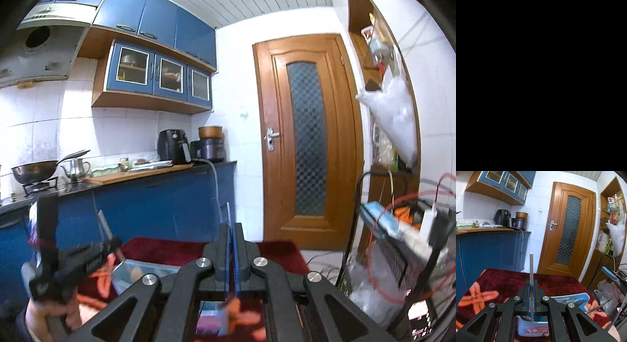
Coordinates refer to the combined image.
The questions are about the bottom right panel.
Pixel (x=556, y=200) appears at a camera distance of 114 cm.
The slim white stick-like handle located at (x=531, y=265) appears at a camera distance of 10 cm.
Pixel (x=486, y=241) appears at a camera distance of 56 cm.
